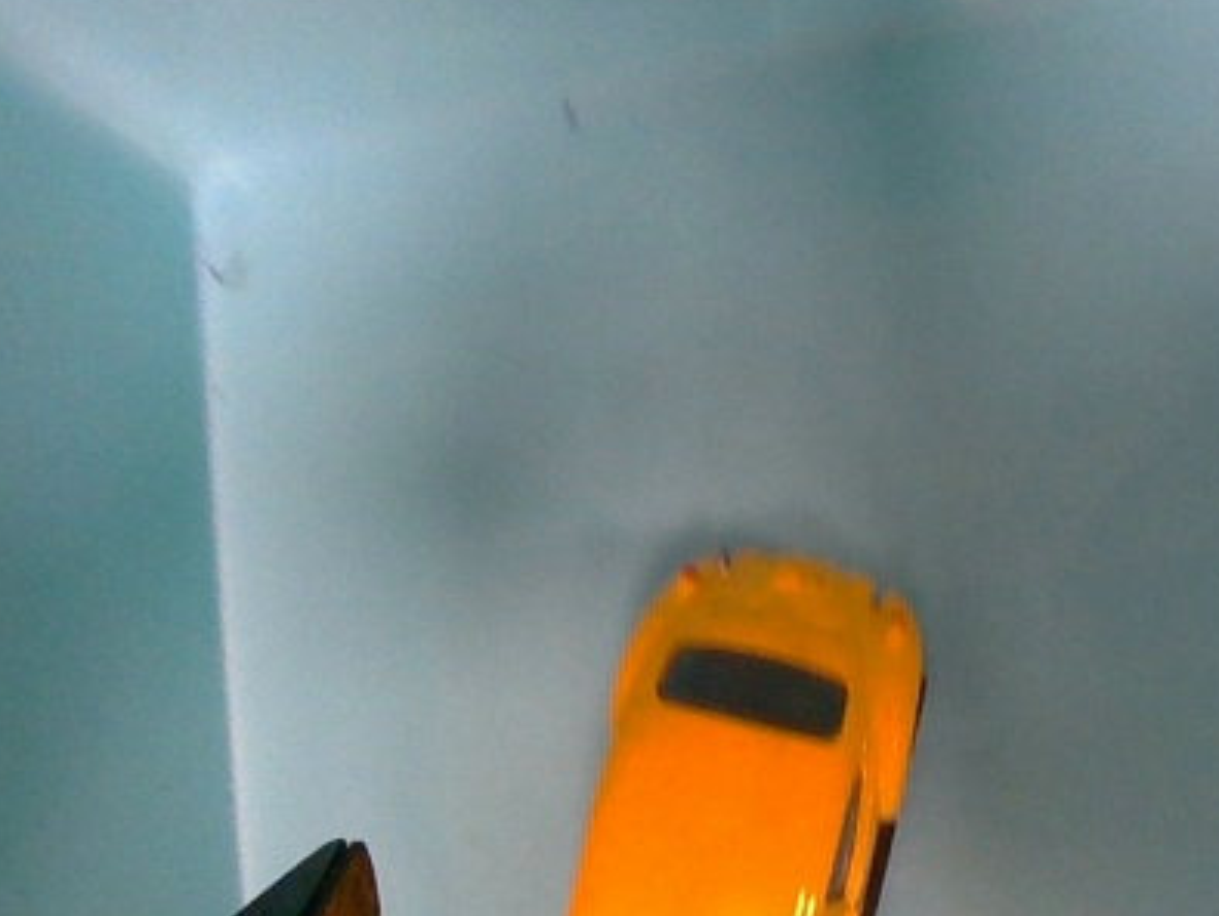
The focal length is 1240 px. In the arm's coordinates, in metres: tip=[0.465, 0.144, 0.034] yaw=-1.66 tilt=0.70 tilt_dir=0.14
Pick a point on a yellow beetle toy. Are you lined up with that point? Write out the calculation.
Yellow beetle toy: at (719, 914)
Where the gripper would land if it went straight down: (887, 827)
Gap right in the image: about -0.021 m
Gap up in the image: about -0.012 m
Image right, in the arm's axes = (cos(yaw), sin(yaw)) = (cos(-1.66), sin(-1.66)) = (-0.089, -0.996)
Image up, in the arm's axes = (-sin(yaw), cos(yaw)) = (0.996, -0.089)
Move = gap right * image right + gap up * image up = -0.021 * (-0.089, -0.996) + (-0.012) * (0.996, -0.089) = (-0.010, 0.022) m
Target = tip + move = (0.465, 0.144) + (-0.010, 0.022) = (0.455, 0.166) m
Distance to move = sqrt((-0.010)^2 + 0.022^2) = 0.024 m
Lined up (within 0.02 m)? 0.024 >= 0.02, so no
